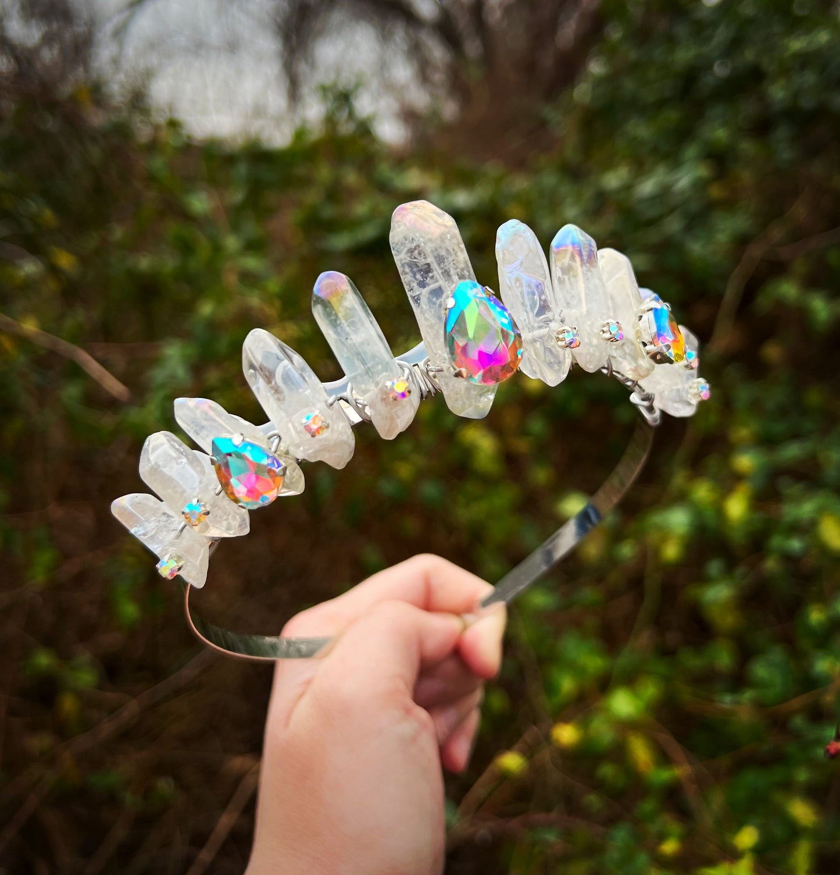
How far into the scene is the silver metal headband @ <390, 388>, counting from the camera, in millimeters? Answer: 167
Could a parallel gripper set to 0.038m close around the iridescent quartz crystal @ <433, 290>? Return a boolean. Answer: True
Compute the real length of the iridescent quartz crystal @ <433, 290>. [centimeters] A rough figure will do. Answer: 5
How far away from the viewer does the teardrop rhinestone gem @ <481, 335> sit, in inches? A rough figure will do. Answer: 6
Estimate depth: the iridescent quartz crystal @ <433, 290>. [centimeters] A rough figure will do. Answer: 17
